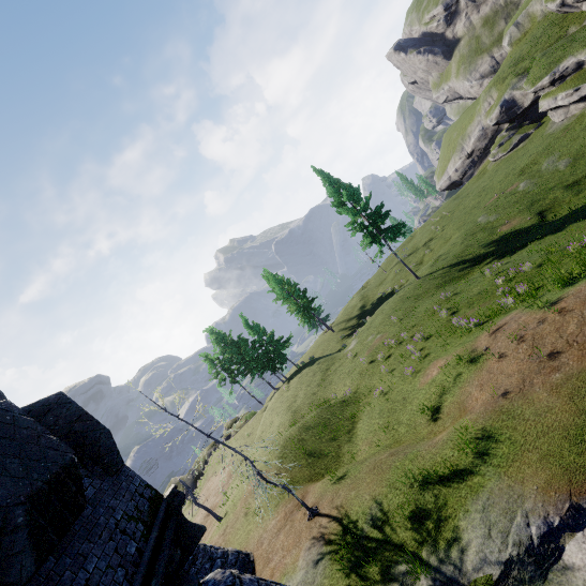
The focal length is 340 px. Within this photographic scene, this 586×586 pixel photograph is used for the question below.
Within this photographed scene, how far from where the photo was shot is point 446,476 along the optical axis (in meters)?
10.8

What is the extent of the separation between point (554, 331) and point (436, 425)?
5655 millimetres

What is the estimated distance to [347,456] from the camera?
59.8 feet

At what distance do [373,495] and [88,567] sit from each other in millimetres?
10403

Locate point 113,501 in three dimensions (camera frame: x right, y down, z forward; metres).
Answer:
(-3.11, 3.62, 5.85)

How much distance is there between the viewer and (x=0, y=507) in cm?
355

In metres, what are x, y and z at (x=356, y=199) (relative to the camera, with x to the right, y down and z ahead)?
(6.11, -8.96, 33.28)

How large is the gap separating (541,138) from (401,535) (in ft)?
147

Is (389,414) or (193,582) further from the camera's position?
(389,414)

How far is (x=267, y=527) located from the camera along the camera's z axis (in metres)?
16.0

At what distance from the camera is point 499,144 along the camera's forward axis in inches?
1814

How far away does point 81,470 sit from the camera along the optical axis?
5.93 metres

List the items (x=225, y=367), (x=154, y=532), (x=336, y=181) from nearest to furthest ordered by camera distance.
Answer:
1. (x=154, y=532)
2. (x=336, y=181)
3. (x=225, y=367)

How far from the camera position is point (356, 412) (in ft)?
70.7

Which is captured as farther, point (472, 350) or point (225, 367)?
point (225, 367)

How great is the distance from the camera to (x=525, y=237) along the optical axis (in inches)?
1070

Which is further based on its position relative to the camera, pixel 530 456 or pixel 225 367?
pixel 225 367

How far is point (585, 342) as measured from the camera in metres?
10.9

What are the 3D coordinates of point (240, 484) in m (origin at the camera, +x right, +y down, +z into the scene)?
(-4.45, 16.31, 28.83)

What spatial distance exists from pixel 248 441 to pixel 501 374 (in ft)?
117

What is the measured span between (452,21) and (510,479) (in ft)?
261

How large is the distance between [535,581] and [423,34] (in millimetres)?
86998

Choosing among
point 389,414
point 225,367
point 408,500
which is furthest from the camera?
point 225,367
